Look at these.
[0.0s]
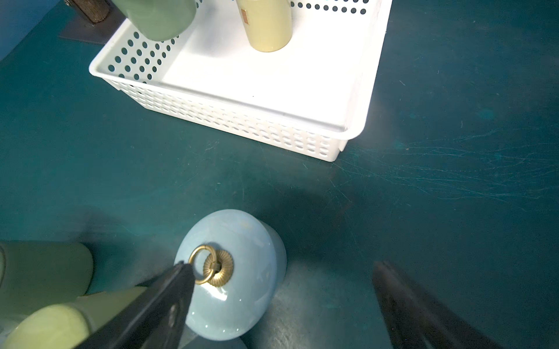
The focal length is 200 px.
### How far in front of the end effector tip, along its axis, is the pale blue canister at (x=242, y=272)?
3.3 cm

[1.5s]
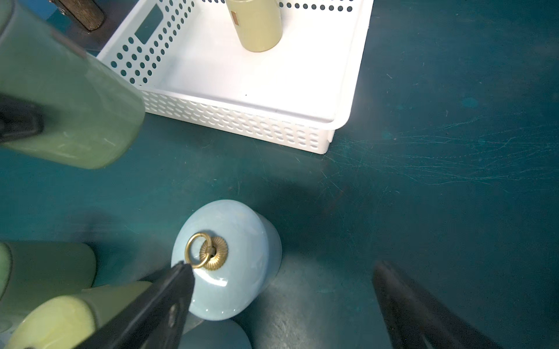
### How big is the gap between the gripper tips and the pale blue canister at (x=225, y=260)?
6.9 cm

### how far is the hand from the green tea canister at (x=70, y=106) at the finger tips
16.2 cm

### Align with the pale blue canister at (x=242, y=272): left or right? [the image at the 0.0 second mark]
Left

